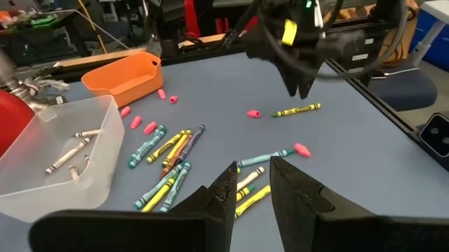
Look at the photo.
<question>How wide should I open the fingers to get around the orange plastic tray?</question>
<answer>Side to side, the width of the orange plastic tray is about 14.0 cm.</answer>
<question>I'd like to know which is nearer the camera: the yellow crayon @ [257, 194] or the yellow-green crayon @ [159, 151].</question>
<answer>Checking the yellow crayon @ [257, 194] against the yellow-green crayon @ [159, 151], the one with less depth is the yellow crayon.</answer>
